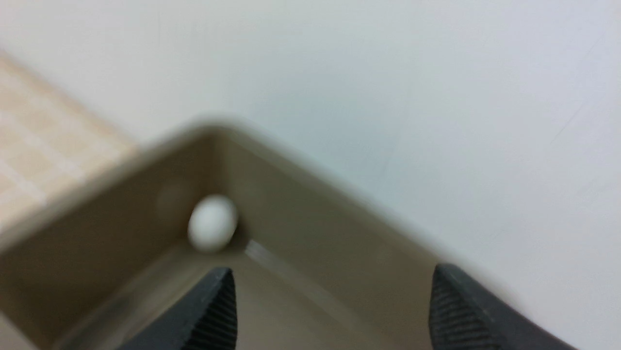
Prompt: In this photo, does the point at (480, 288) lie less than 0.2 meters from the point the shot was taken from?
[1] Yes
[2] No
Response: 1

Prompt: closer to camera: the point at (361, 110) or the point at (386, 18)?
[1] the point at (361, 110)
[2] the point at (386, 18)
Response: 2

Prompt: what is distance of the point at (369, 17) to the camera
[1] 0.17 meters
[2] 0.28 meters
[3] 0.48 meters
[4] 0.81 meters
Response: 2

Prompt: Give me the depth of the point at (229, 75).
[1] 0.62 meters
[2] 0.36 meters
Response: 2

Prompt: depth from camera for the point at (470, 262)
[1] 0.34 meters
[2] 0.09 meters
[3] 0.17 meters
[4] 0.05 meters
Response: 1

